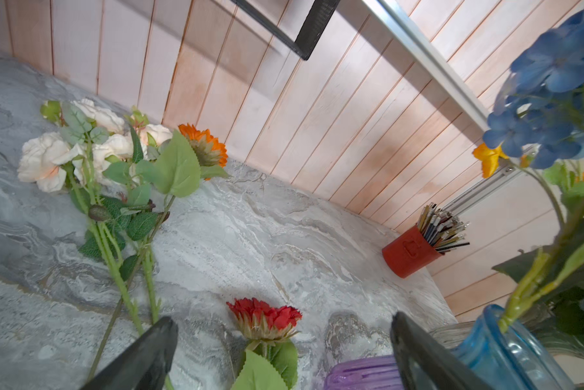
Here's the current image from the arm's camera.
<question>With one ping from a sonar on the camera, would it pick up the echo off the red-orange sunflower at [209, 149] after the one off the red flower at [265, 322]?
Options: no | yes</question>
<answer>yes</answer>
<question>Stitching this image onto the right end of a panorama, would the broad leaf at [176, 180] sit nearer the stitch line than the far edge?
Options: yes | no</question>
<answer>yes</answer>
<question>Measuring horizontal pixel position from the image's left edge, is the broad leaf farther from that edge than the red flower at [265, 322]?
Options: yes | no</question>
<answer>no</answer>
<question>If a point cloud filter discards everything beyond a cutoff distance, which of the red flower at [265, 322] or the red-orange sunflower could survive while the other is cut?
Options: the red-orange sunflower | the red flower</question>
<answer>the red flower</answer>
